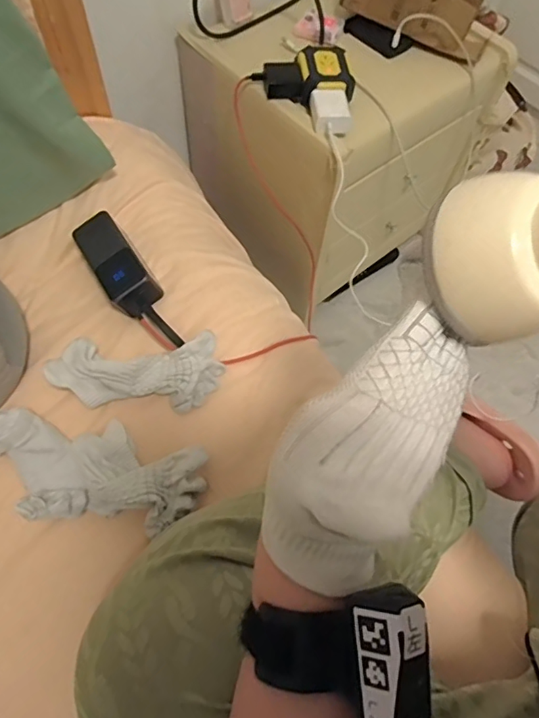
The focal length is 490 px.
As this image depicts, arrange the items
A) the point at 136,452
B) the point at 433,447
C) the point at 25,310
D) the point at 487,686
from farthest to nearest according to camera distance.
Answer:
the point at 25,310 > the point at 136,452 > the point at 487,686 > the point at 433,447

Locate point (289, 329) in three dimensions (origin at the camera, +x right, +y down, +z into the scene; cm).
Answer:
(2.6, -3.8, 64.1)

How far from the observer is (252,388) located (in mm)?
568

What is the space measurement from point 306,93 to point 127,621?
0.736 meters

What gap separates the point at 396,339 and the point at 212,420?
342 millimetres

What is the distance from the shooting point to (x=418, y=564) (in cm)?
43.9

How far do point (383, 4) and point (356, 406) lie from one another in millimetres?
911

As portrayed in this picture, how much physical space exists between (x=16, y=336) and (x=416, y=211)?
0.835m

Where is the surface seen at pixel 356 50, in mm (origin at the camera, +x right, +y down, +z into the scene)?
(153, -544, 855)

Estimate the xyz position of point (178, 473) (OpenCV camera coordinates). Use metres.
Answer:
(-0.089, 0.112, 0.486)

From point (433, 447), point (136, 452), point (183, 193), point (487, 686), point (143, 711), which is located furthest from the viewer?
point (183, 193)

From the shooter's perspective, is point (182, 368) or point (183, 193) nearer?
point (182, 368)

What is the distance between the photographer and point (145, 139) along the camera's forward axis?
76.0 cm

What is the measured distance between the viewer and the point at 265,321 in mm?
627

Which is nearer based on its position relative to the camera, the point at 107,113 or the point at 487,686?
the point at 487,686

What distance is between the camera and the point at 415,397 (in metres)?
0.241

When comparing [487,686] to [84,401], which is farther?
[84,401]

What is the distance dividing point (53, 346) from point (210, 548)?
0.341 metres

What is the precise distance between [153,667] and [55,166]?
0.542 m

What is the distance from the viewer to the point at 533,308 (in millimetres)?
213

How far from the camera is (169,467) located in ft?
1.595

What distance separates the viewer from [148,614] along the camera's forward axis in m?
0.316

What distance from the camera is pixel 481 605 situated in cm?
49.8
